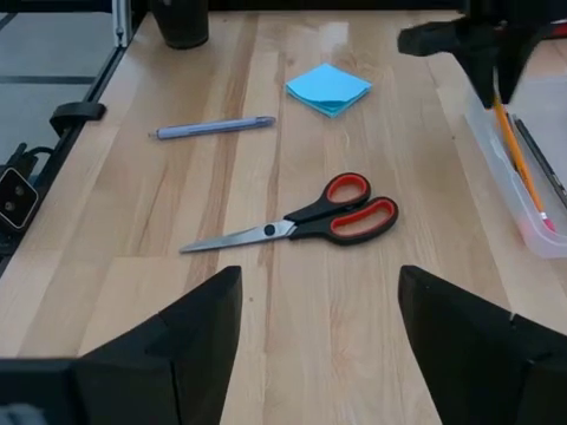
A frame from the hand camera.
Q1. Work out how far the dark pencil at [553, 177] is from the camera's viewpoint. (Unit: millimeters)
A1. About 367 mm from the camera.

Q2. How far into the scene is the spot at pixel [376, 236], counting from the camera (millimeters)?
A2. Somewhere near 338 mm.

Q3. How far from the camera would you say the orange pencil at [523, 165] is (millimeters)?
A3. Depth: 364 mm.

